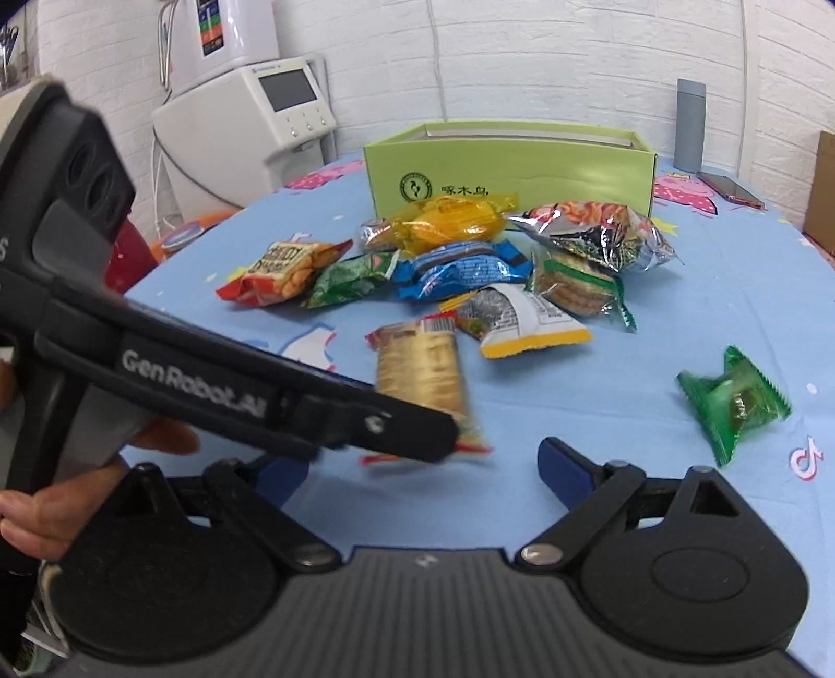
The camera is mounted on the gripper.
Is less or more of the light-green box @ (546, 163) found on the photo's right half than on its left half?
Answer: more
After rotating this photo by 180 degrees, is the small green packet @ (346, 281) to the right or left of the grey cylinder @ (691, 107)?
Answer: right
